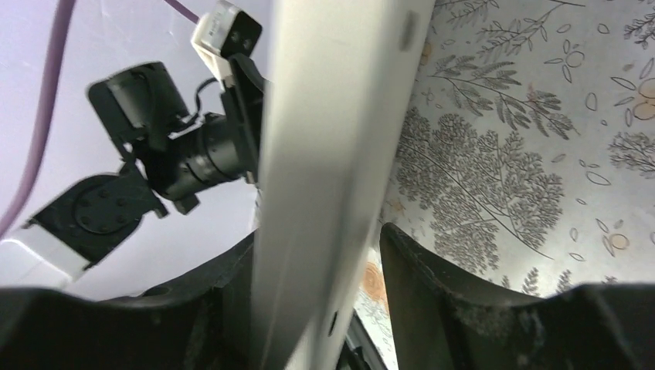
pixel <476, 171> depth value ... 0.225 metres
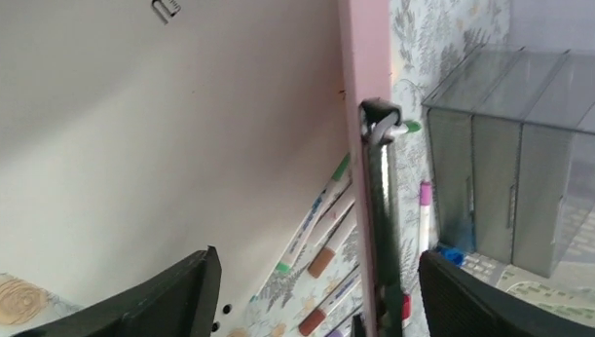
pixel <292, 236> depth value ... 0.350 metres
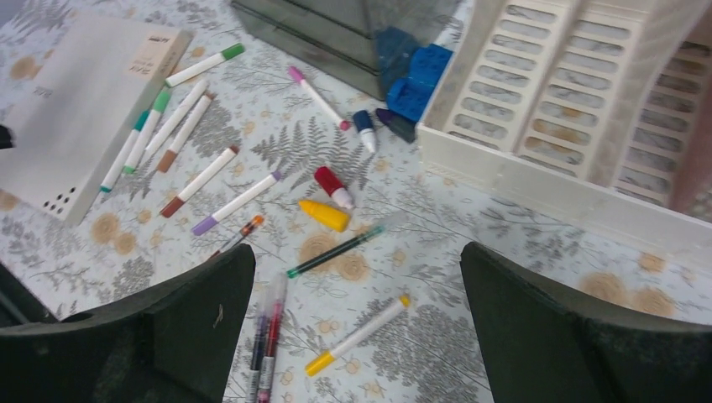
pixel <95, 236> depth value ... 0.462 metres
